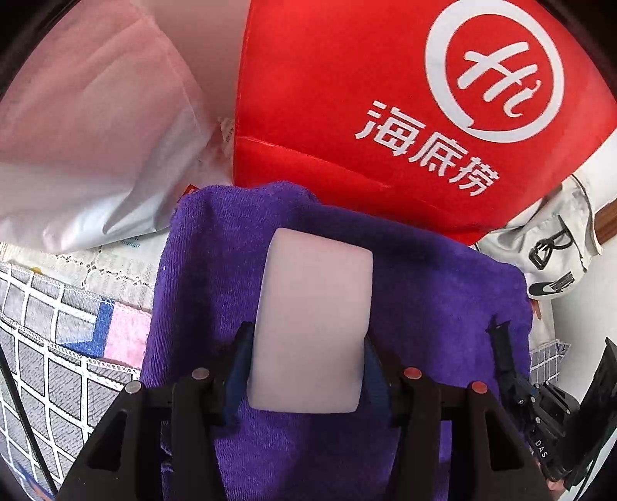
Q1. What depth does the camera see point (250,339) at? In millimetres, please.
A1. 95

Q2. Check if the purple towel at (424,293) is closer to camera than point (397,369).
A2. No.

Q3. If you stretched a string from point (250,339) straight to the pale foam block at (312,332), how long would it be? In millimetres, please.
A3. 27

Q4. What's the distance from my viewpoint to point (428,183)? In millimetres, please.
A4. 129

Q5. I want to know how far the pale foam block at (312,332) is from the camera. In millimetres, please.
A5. 97

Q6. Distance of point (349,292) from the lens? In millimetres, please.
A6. 105

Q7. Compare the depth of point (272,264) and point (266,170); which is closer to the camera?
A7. point (272,264)

